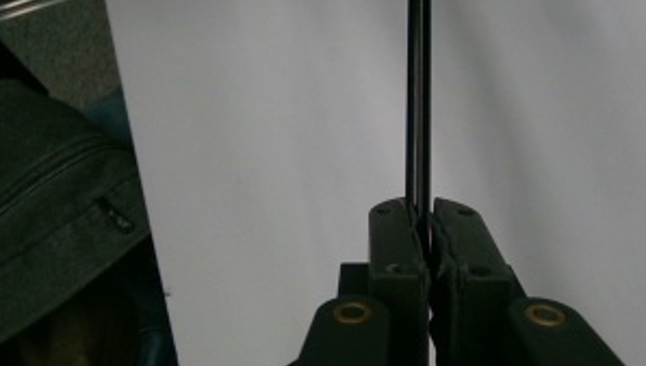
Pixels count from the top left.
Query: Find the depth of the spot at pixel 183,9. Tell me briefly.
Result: 25.4 centimeters, roughly.
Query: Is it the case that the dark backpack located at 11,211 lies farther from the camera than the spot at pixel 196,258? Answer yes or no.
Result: yes
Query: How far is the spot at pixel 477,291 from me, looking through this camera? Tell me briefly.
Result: Close to 7.4 centimeters.
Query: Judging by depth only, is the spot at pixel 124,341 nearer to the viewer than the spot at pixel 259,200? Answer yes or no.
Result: no
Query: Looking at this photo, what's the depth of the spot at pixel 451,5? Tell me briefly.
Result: 22.5 centimeters.
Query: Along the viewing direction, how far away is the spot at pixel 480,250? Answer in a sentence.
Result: That's 8.4 centimeters.
